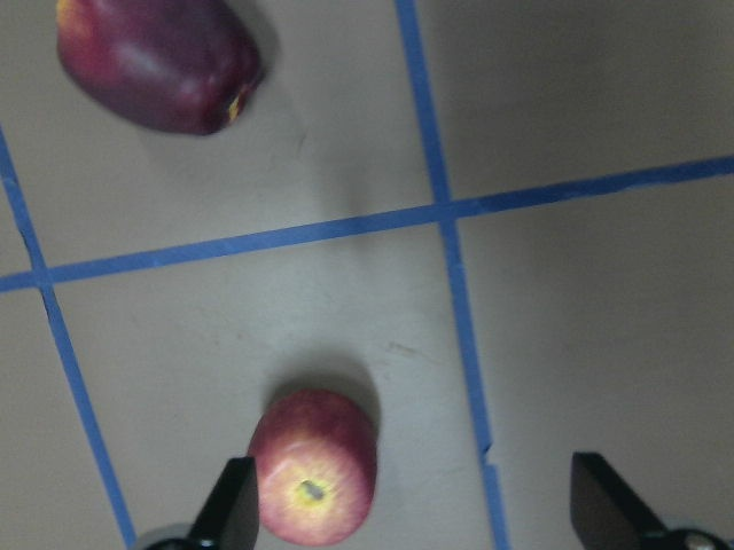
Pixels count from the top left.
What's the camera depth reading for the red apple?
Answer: Approximately 10.6 inches.
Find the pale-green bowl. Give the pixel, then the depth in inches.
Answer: I can't spot any pale-green bowl.
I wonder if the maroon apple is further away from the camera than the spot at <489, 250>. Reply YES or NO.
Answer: NO
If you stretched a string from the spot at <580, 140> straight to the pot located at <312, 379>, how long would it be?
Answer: No pot in view, so I can't say.
